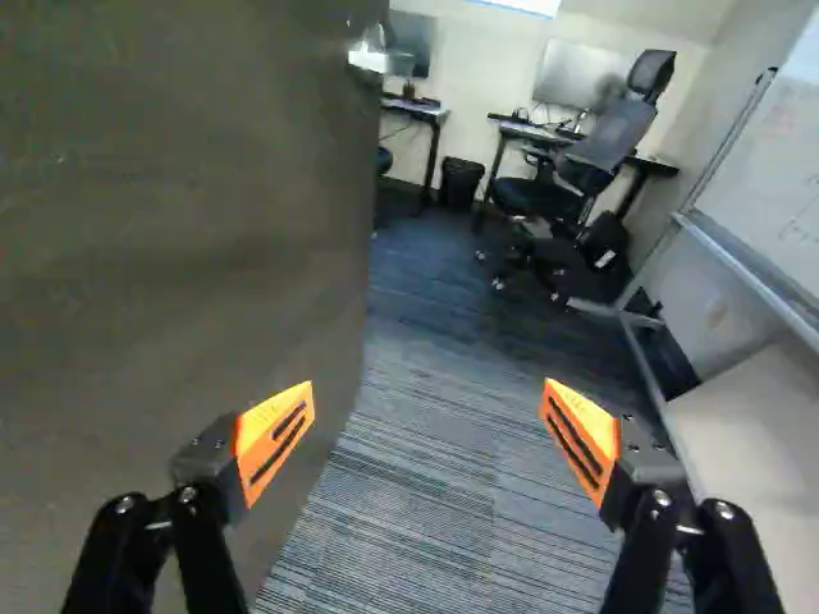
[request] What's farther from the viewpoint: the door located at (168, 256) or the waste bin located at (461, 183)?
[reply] That's the waste bin.
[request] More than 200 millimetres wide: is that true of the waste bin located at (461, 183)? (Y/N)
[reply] Y
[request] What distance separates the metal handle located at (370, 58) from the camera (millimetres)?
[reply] Around 432 millimetres.
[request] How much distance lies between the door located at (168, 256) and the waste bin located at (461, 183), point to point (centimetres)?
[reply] About 265.5 centimetres.
